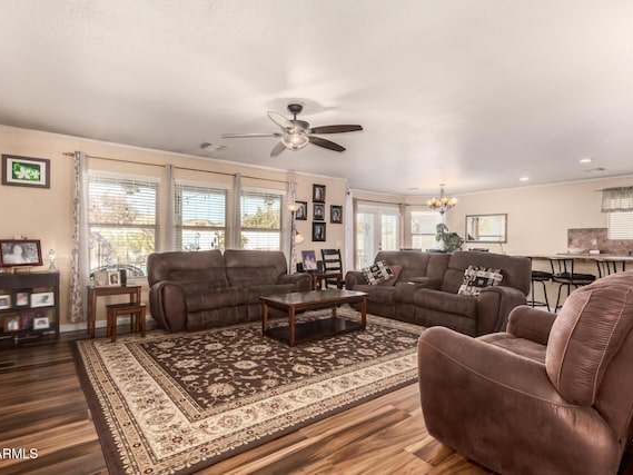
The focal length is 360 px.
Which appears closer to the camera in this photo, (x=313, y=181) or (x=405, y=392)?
(x=405, y=392)

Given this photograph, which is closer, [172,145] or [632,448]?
[632,448]

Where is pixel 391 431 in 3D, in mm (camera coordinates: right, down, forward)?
(462, 1201, 2219)

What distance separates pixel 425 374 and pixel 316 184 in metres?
5.64

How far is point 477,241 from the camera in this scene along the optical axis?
29.8 feet

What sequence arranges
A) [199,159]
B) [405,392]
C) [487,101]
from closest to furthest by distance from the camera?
[405,392], [487,101], [199,159]

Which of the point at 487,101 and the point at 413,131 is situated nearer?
the point at 487,101

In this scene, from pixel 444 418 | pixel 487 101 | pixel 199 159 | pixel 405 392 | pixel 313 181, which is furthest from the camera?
pixel 313 181

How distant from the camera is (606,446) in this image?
141cm

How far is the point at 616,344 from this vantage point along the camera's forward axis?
137 cm

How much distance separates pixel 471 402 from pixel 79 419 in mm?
2412

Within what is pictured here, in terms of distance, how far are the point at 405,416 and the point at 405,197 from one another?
823 centimetres

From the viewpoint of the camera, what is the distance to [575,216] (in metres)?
7.31

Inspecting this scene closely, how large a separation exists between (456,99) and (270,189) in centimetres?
394

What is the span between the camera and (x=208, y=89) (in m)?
3.12

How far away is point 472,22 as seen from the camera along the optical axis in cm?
211

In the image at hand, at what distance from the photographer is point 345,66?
266 cm

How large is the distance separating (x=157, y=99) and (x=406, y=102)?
2355 millimetres

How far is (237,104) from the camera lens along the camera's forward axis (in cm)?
345

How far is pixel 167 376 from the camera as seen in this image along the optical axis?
304 centimetres

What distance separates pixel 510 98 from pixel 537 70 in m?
0.56

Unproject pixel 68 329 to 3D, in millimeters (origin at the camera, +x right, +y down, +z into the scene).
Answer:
(-3208, 1195, 4606)

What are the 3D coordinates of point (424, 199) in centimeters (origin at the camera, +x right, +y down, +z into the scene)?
(299, -105, 992)
